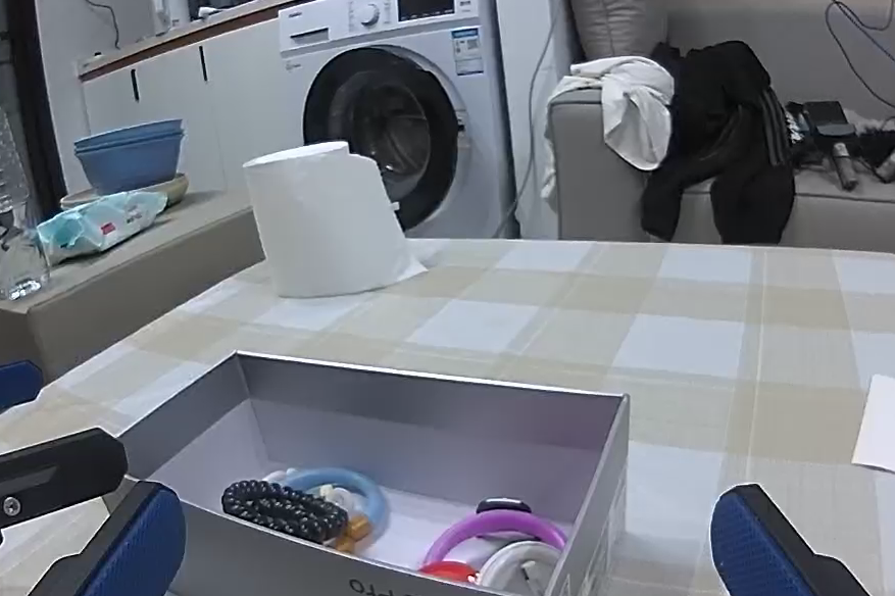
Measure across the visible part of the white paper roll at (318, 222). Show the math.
Real size ≈ 11.7 cm
Endpoints: (260, 238), (390, 203)
Size in the image = √((390 - 260)² + (238 - 203)²) = 135 px
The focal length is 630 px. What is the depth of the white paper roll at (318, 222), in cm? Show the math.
Distance from the camera = focal length × real size / size in the image = 630 × 11.7 / 135 = 54.6 cm
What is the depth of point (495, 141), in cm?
143.6
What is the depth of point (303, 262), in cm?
51.5
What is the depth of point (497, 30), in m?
1.354
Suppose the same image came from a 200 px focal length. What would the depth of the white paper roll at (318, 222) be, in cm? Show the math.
Distance from the camera = focal length × real size / size in the image = 200 × 11.7 / 135 = 17.3 cm
